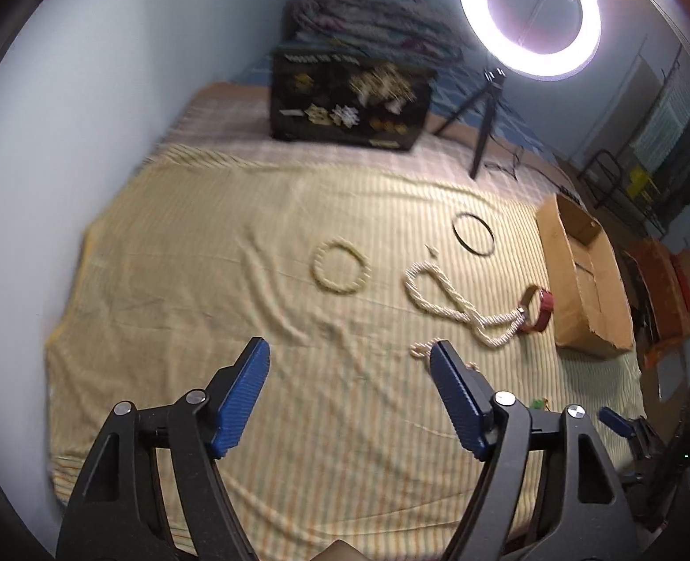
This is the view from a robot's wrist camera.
What's the distance to point 340,333 from the camera position (metres)? About 0.244 metres
How far from the camera would you say point 303,114 is (metres)? About 0.335 metres
Who's farther from the camera here, point 374,119 or point 421,413? Point 374,119
